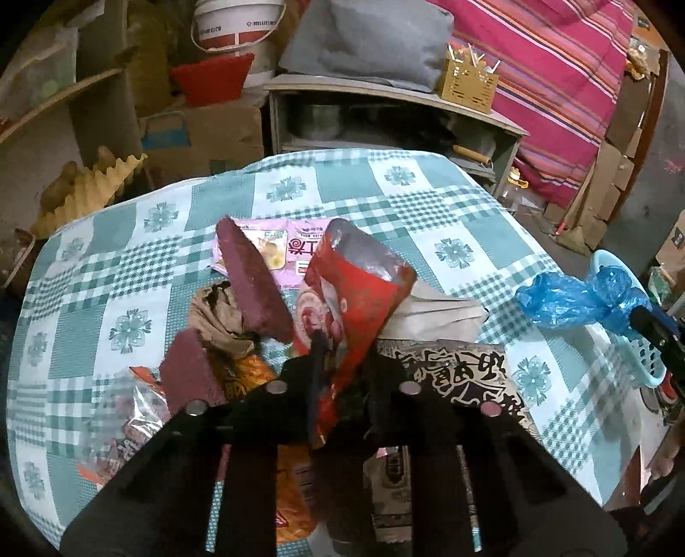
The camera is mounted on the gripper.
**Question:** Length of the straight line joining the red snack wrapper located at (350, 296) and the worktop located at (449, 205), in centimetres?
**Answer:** 26.4 cm.

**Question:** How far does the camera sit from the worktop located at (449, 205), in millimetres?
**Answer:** 314 mm.

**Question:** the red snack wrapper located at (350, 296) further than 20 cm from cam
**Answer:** Nope.

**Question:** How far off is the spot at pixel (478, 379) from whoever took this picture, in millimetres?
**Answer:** 121 mm.

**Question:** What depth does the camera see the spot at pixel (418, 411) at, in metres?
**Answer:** 0.067 m.

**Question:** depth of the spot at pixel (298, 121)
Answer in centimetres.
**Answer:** 69.7 cm.

